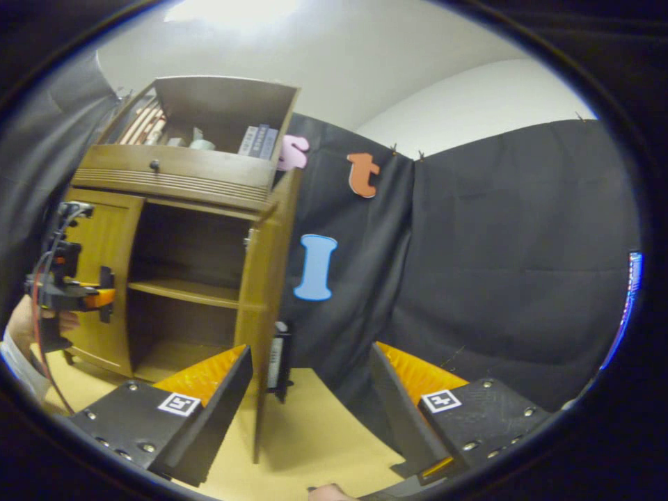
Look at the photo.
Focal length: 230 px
closer to viewer the spot at [228, 401] vs the spot at [307, 356]:
The spot at [228, 401].
the spot at [408, 330] z-depth:
36.7 in.
depth margin the spot at [342, 302] over the spot at [268, 126]:
10.1 in.
camera range to the spot at [386, 255]:
41.1 in.
